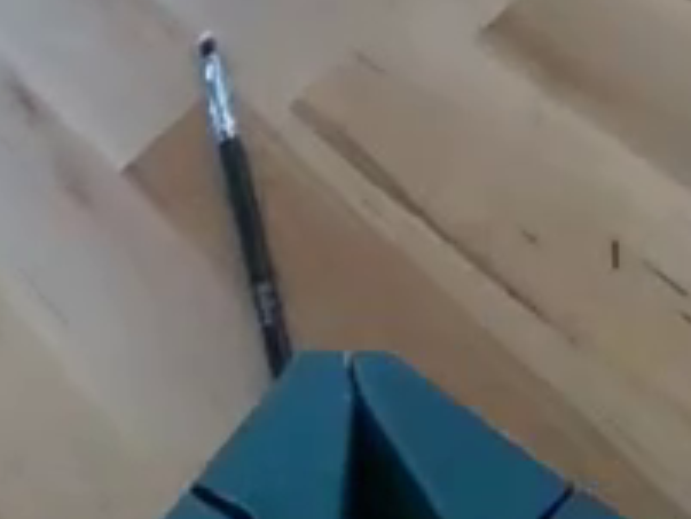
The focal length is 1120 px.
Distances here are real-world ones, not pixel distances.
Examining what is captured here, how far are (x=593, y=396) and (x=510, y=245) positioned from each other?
0.041m

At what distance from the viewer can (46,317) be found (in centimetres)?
28.6

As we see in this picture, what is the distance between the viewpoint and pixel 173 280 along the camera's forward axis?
0.930 ft

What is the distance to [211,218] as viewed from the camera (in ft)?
0.950

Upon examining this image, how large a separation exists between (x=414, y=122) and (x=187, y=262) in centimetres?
6.9

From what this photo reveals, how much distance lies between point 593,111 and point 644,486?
0.093 m

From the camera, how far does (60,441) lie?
0.883ft

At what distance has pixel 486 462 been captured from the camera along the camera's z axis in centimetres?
8.1

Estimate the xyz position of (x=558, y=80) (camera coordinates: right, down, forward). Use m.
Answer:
(0.053, -0.046, 0.287)

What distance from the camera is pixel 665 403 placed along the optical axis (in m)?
0.247

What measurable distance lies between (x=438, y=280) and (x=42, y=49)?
14.3cm

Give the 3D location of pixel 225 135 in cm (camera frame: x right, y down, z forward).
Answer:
(-3.2, -3.3, 29.6)

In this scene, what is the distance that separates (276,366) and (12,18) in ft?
0.490

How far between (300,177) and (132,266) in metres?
0.049

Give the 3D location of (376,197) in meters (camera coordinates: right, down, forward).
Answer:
(0.007, -0.016, 0.283)

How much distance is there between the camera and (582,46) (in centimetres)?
29.1

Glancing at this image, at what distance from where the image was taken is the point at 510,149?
28.1 cm

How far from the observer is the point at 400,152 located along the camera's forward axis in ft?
0.942
